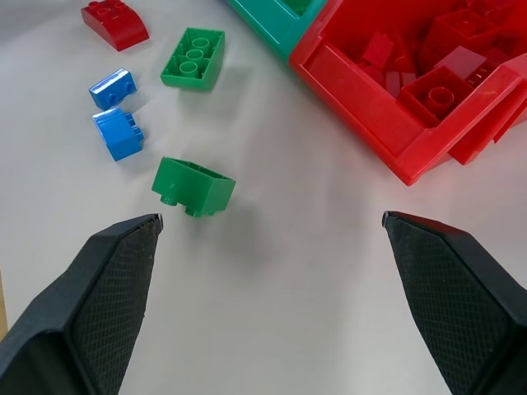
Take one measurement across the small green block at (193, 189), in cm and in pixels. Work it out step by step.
Real size ~ 4.2 cm
Opposite edges: (156, 175), (228, 203)
Size in pixels = sqrt((228 - 156)**2 + (203 - 175)**2) = 77 px
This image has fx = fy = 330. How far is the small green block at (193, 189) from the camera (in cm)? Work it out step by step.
Distance = focal length * real size / size in pixels = 330 * 4.2 / 77 = 18.0 cm
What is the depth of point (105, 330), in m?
0.065
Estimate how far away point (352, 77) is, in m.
0.189
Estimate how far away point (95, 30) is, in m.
0.283
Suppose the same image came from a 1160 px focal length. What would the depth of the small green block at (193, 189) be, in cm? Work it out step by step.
Distance = focal length * real size / size in pixels = 1160 * 4.2 / 77 = 63.3 cm
